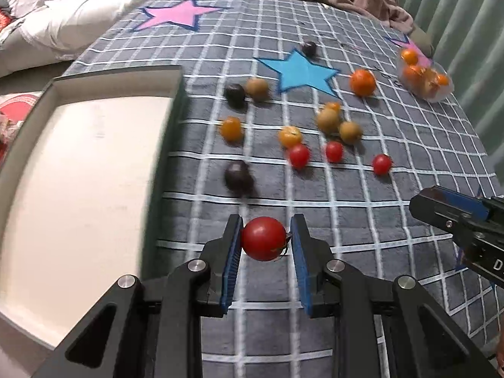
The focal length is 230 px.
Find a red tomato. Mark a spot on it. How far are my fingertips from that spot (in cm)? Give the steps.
Where the fingertips would meet: at (266, 222), depth ≈ 13.1 cm
Red tomato: at (263, 236), depth ≈ 10.5 cm
Forward = object depth - fingertip depth = 10.5 - 13.1 = -2.6 cm
Right of the fingertips ≈ -0.1 cm
Down from the fingertips ≈ 0.0 cm
Straight-line distance = √(forward² + right² + down²) = √((-2.6)² + (-0.1)² + 0.0²) = 2.6 cm
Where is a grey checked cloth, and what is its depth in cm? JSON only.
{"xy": [265, 347], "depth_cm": 12.7}
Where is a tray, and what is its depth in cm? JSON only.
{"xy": [71, 220], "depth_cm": 15.0}
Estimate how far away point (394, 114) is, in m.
0.292
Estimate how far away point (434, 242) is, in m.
0.187
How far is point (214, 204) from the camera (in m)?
0.187
